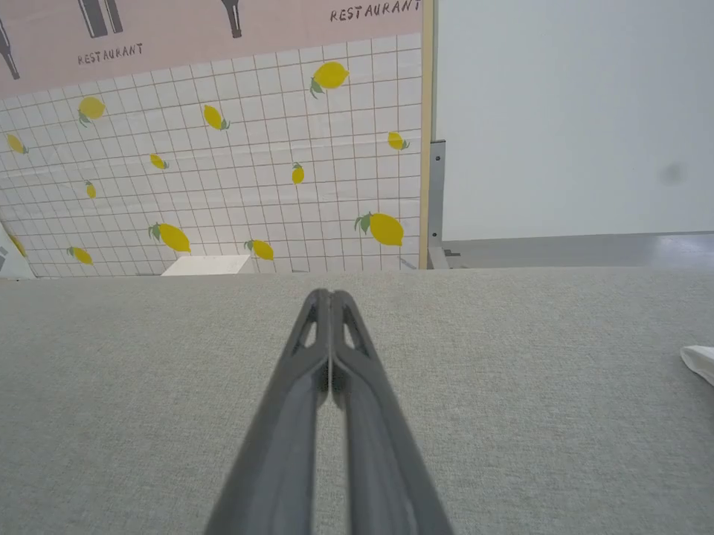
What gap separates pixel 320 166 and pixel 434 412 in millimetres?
718

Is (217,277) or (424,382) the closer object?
(424,382)

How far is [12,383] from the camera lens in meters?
0.279

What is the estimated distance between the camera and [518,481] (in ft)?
0.645

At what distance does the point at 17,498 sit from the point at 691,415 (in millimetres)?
407

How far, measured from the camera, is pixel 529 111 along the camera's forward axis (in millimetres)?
930

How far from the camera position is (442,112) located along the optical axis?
0.939 m

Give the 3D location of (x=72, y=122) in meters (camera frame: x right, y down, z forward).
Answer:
(-0.728, -0.375, 0.842)

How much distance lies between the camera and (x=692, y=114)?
2.974 ft

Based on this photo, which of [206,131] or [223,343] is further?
[206,131]

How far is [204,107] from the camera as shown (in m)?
0.810

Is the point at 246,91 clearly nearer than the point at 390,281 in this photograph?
No

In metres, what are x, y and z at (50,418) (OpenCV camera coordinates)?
(-0.231, 0.115, 0.245)

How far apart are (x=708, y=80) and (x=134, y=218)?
57.61 inches

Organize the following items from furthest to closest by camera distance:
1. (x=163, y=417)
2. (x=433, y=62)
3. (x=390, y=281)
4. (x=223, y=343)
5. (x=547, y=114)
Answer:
(x=547, y=114)
(x=433, y=62)
(x=390, y=281)
(x=223, y=343)
(x=163, y=417)

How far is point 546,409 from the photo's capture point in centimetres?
23.8

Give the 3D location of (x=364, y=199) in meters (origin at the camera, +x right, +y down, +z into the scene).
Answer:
(0.018, -0.165, 0.888)

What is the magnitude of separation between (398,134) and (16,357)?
0.756 metres

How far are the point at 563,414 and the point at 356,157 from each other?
0.710 meters

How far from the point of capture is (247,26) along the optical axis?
72.8 cm

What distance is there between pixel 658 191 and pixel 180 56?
1.220m

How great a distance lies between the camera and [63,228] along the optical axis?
1.007 m

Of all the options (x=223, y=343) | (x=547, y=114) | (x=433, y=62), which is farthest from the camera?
(x=547, y=114)
